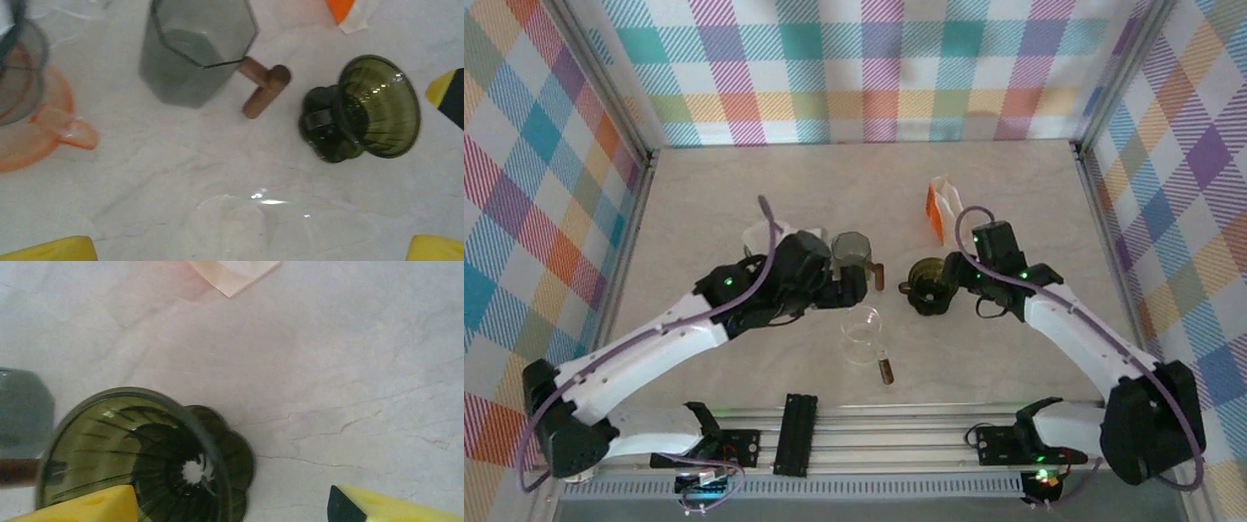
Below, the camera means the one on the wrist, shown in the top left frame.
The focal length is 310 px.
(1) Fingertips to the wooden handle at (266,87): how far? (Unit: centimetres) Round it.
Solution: 19
